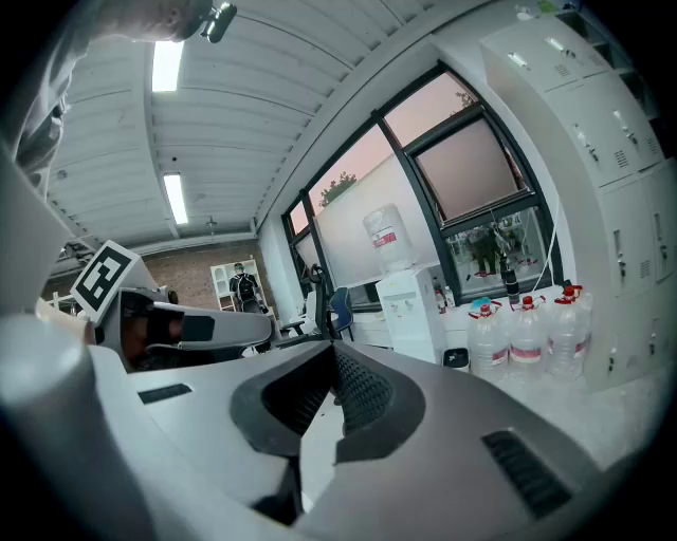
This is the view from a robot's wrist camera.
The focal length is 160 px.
Query: Distance from camera: which is greater, the spot at pixel (x=346, y=244) or the spot at pixel (x=435, y=239)?
Result: The spot at pixel (x=346, y=244)
Query: Distance from camera: which is greater, the spot at pixel (x=363, y=256) or the dispenser located at (x=412, y=312)?
Result: The spot at pixel (x=363, y=256)
Query: Distance from camera: which is greater, the spot at pixel (x=460, y=276) or the spot at pixel (x=344, y=322)?
Result: The spot at pixel (x=344, y=322)
Query: Depth reading at the spot at pixel (x=318, y=305)?
Result: 1.28 m
Query: What's the z-distance of the spot at pixel (x=437, y=294) from the camera?
Result: 1.18 m
Query: The spot at pixel (x=363, y=256) and the dispenser located at (x=412, y=312): distance?
Result: 1.19 m
